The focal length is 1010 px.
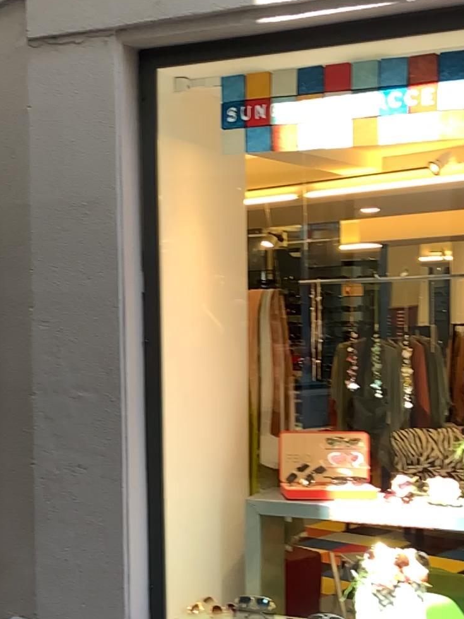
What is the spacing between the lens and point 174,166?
154 inches

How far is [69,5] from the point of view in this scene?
12.1 feet

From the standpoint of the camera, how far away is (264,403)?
451 cm

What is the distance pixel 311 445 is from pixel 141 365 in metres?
1.00

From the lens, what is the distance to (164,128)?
3863 millimetres

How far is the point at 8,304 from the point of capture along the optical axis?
12.5ft

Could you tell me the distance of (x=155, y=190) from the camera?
3776mm

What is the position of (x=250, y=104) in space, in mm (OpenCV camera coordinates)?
(62, -729, 3634)

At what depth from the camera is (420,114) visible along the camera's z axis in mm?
3429

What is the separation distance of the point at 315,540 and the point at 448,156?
1.88 m

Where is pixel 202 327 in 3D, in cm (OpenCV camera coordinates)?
(-12, 7, 416)

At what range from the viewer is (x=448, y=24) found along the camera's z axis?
3.44 metres

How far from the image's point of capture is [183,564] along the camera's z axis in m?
3.97

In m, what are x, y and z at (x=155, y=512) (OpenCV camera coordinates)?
(-0.29, 0.76, 3.78)
